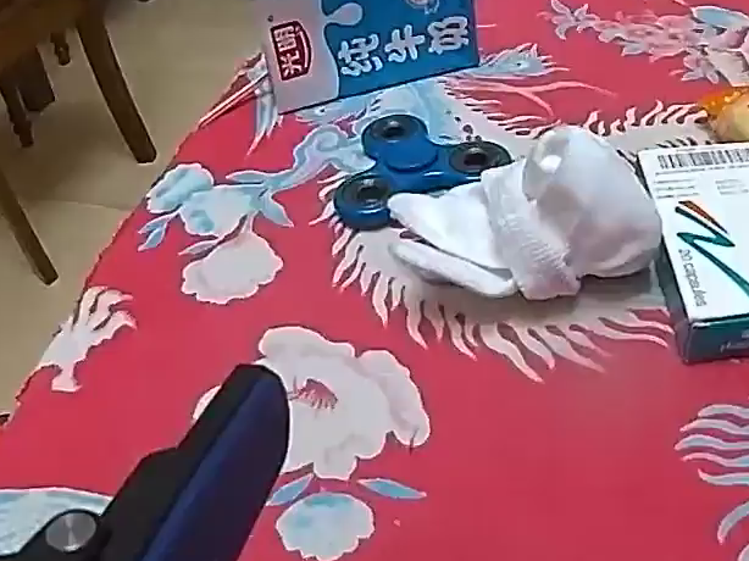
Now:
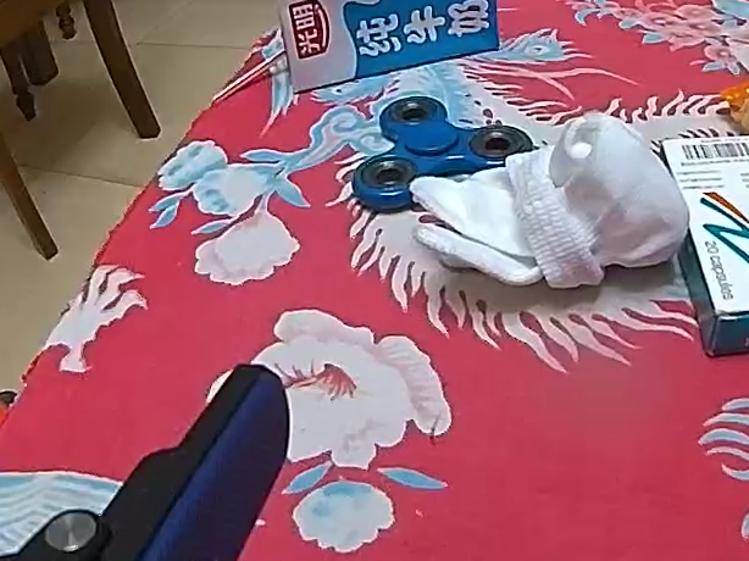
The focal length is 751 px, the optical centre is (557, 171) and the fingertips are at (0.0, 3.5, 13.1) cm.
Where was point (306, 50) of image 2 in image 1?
[289, 72]
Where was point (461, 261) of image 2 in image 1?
[439, 275]
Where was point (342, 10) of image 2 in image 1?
[323, 31]
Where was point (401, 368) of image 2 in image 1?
[381, 381]
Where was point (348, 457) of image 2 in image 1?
[329, 469]
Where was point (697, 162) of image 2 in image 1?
[672, 171]
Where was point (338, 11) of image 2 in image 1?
[319, 32]
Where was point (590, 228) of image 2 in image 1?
[562, 239]
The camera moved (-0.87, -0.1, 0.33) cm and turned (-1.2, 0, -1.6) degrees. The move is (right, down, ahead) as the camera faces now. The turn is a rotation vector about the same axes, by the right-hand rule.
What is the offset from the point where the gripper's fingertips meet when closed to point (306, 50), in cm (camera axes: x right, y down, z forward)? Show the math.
Same point in image 1: (289, 72)
Lens distortion: too large to triangulate
Depth by eye: about 33.8 cm
Right of the camera: about -11.8 cm
Down from the camera: about -5.7 cm
From the fingertips = (right, down, depth) - fingertips = (-11.8, -5.7, 33.8) - (0.0, 3.5, 13.1) = (-11.8, -9.2, 20.7) cm
Between the fingers? no
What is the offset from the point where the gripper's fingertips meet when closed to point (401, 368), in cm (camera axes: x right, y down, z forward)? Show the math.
Same point in image 1: (381, 381)
Lens distortion: too large to triangulate
Depth by eye: about 21.9 cm
Right of the camera: about -4.7 cm
Down from the camera: about 6.0 cm
From the fingertips = (right, down, depth) - fingertips = (-4.7, 6.0, 21.9) - (0.0, 3.5, 13.1) = (-4.7, 2.5, 8.8) cm
Between the fingers? no
